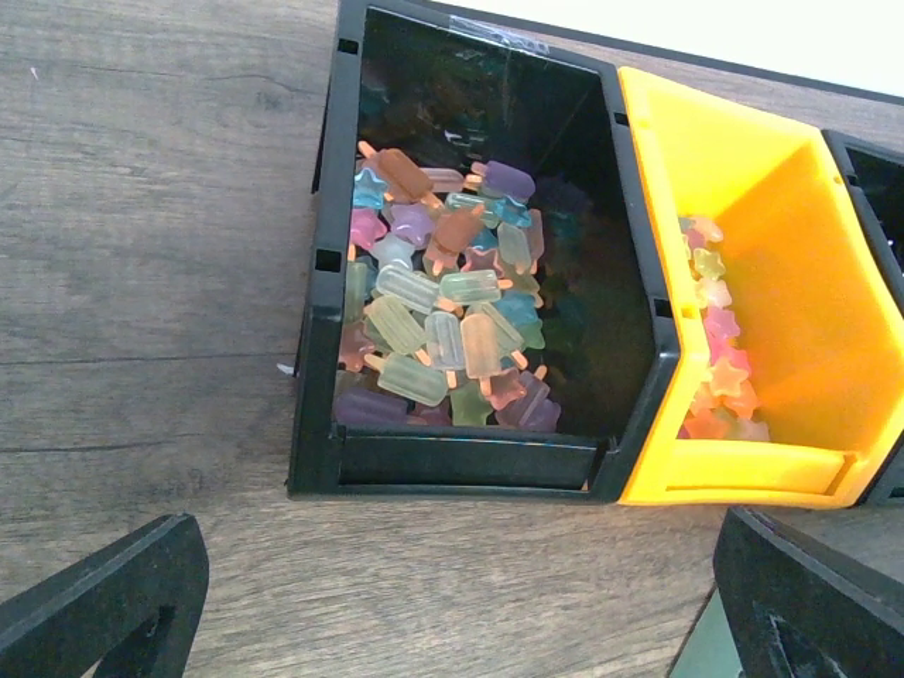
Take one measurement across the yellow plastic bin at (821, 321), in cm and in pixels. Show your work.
True span ≈ 18.1 cm
Edge pixels: (762, 112), (762, 503)
Apparent span = 503 - 112 = 391 px
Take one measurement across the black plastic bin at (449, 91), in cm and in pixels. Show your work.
True span ≈ 17.5 cm
Edge pixels: (477, 492), (513, 35)
Apparent span = √((513 - 477)² + (492 - 35)²) = 458 px
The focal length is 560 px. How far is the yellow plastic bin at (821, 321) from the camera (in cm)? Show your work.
Depth = focal length × true span / apparent span = 560 × 18.1 / 391 = 25.9 cm
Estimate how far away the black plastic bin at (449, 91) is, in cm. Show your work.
Depth = focal length × true span / apparent span = 560 × 17.5 / 458 = 21.4 cm
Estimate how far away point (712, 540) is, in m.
0.25
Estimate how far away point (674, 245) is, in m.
0.20
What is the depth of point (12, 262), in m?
0.20
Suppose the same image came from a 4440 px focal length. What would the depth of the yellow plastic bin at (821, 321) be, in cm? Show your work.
Depth = focal length × true span / apparent span = 4440 × 18.1 / 391 = 205.5 cm
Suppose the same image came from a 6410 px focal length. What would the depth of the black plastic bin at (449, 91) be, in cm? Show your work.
Depth = focal length × true span / apparent span = 6410 × 17.5 / 458 = 244.9 cm
